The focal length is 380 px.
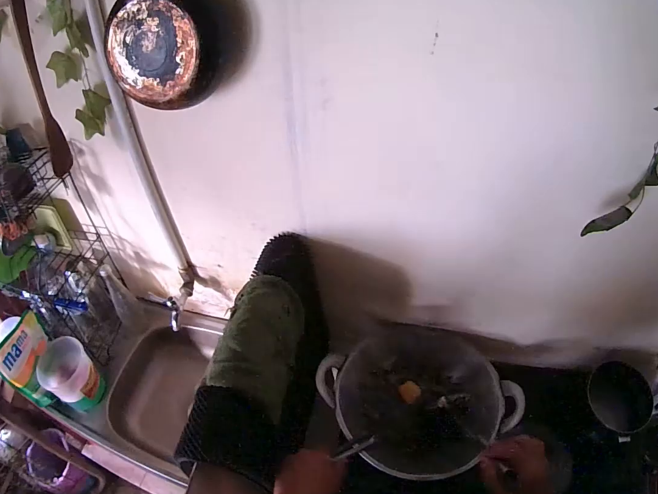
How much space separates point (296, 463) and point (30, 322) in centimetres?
74.0

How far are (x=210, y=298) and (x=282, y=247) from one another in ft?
1.14

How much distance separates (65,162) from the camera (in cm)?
51.7

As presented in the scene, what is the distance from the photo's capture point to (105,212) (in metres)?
0.76

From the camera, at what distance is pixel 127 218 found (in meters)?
0.76

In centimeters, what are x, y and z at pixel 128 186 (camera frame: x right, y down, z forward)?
(-40.7, -12.2, 67.4)

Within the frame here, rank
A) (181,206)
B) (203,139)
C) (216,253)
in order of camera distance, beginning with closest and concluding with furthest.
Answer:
(203,139)
(181,206)
(216,253)

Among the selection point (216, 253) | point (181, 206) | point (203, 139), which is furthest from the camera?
point (216, 253)

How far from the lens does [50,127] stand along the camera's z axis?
467 millimetres

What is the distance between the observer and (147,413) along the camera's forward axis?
0.90m

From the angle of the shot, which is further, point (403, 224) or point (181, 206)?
point (181, 206)

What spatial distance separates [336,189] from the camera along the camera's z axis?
0.57m

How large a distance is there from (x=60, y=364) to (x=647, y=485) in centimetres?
139.1

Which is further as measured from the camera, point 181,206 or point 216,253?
point 216,253

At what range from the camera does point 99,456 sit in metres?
1.03

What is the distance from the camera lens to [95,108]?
535 mm

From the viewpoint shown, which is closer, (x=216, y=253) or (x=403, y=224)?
(x=403, y=224)

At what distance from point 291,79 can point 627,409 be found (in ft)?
2.85

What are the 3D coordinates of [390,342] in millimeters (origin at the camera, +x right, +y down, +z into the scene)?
(119, 188, 710)

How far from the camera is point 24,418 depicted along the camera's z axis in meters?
1.00

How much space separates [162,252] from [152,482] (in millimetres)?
873

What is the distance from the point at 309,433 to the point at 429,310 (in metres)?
0.32

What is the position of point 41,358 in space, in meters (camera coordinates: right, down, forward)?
(-0.688, 0.265, 0.667)
